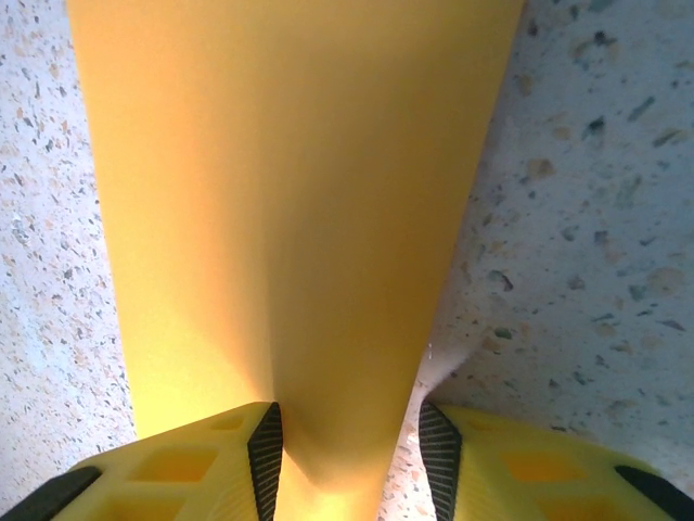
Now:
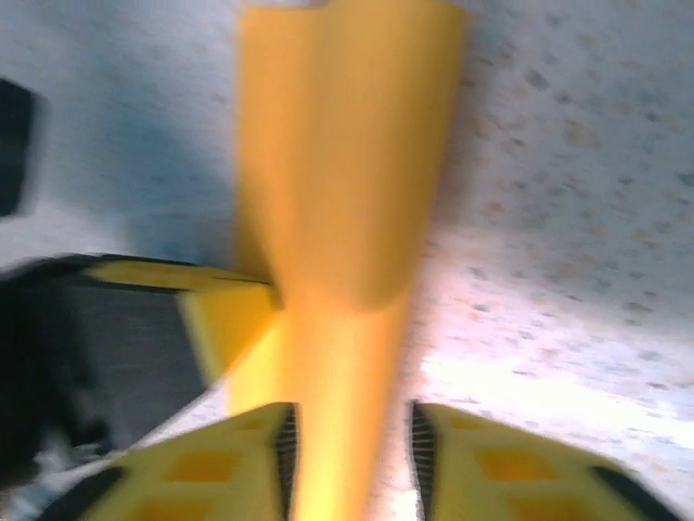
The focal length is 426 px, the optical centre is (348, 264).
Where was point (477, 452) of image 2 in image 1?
on the gripper
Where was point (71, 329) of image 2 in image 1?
out of view
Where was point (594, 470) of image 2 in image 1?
on the gripper
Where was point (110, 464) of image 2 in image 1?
on the gripper
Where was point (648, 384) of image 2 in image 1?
out of view
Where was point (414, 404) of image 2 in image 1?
on the gripper
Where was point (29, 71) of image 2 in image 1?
out of view
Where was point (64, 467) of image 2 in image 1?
out of view
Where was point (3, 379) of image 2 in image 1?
out of view
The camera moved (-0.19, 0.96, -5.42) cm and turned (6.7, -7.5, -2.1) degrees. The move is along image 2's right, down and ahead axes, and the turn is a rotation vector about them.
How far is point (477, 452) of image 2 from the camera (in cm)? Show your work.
Match in image 1: it moves with the camera, so can't triangulate
Estimated depth ≈ 6.8 cm
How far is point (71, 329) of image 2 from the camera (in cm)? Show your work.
Match in image 1: out of view, so can't triangulate
Estimated depth ≈ 12.6 cm
